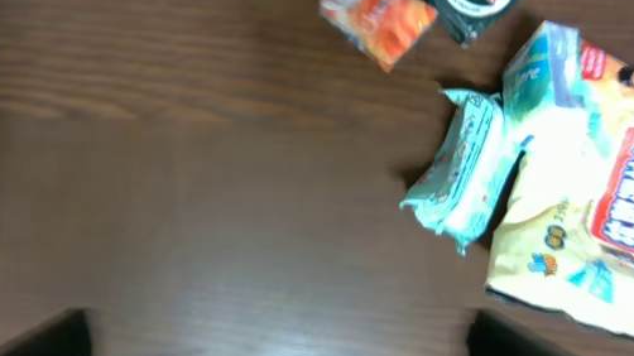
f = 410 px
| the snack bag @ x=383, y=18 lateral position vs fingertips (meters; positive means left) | -0.08 |
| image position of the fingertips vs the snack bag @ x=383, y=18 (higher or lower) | lower |
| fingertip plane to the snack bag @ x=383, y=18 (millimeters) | 253 |
